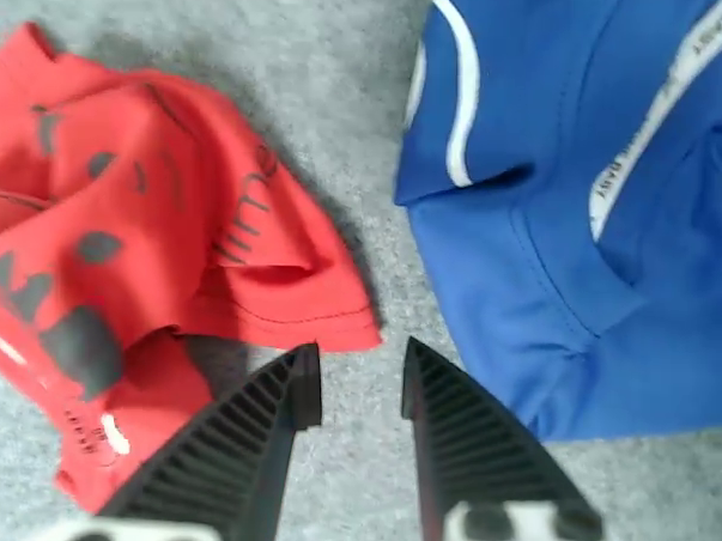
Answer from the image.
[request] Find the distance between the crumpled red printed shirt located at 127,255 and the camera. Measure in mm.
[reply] 147 mm
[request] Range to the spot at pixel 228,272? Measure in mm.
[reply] 195 mm
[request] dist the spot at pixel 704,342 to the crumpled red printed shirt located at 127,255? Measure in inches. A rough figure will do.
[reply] 8 in
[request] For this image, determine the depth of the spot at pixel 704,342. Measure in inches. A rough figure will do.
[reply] 8 in
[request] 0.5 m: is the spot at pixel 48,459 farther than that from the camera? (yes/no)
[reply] no
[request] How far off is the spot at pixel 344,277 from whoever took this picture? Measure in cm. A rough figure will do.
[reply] 19 cm
